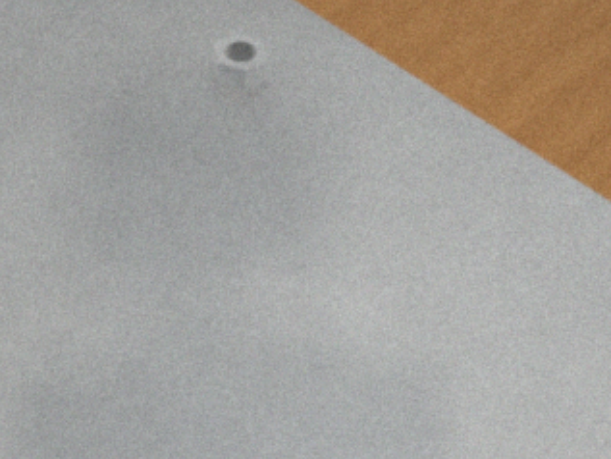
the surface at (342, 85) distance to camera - 324 mm
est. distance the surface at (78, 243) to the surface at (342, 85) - 125 mm
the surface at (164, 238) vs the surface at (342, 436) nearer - The surface at (342, 436)
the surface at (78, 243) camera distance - 263 mm
